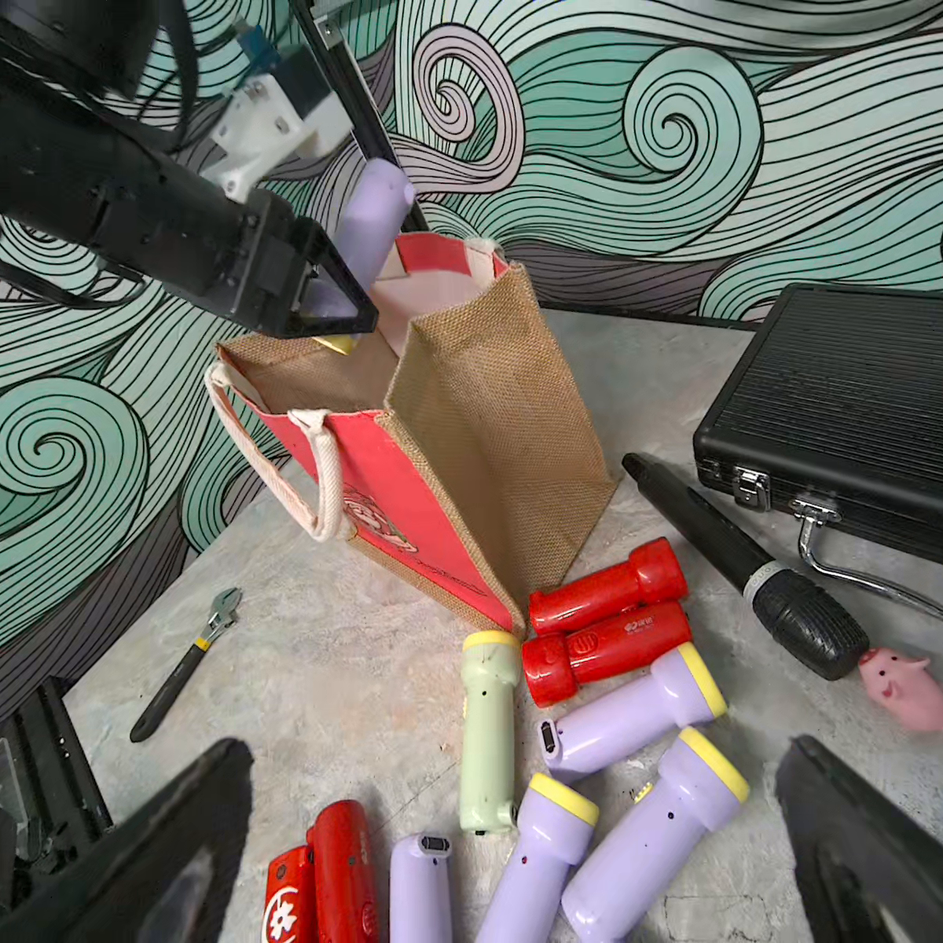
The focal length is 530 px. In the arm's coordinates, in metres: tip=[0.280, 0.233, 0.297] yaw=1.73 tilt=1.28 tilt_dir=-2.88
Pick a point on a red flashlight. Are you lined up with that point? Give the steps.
Red flashlight: pixel (622, 643)
Where the gripper would land, going straight down: below the image
Error right in the image ≈ -0.001 m
Error up in the image ≈ 0.157 m
Image right, in the arm's axes = (cos(yaw), sin(yaw)) = (cos(1.73), sin(1.73)) = (-0.159, 0.987)
Image up, in the arm's axes = (-sin(yaw), cos(yaw)) = (-0.987, -0.159)
Move = error right * image right + error up * image up = -0.001 * (-0.159, 0.987) + 0.157 * (-0.987, -0.159) = (-0.155, -0.026) m
Target = tip + move = (0.280, 0.233) + (-0.155, -0.026) = (0.125, 0.207) m
Length of the move = sqrt((-0.155)^2 + (-0.026)^2) = 0.157 m
Lined up (within 0.02 m)? 0.157 >= 0.02, so no
